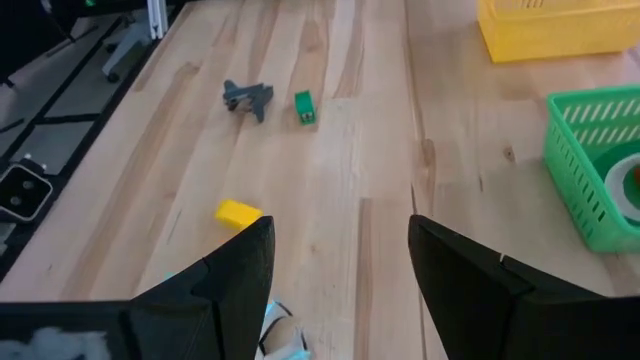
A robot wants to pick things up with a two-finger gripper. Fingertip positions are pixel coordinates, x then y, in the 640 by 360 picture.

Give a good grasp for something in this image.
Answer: [[215, 107], [278, 101]]

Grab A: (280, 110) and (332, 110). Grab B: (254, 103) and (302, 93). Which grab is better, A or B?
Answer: A

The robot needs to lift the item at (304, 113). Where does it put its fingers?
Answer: [[288, 114], [323, 105]]

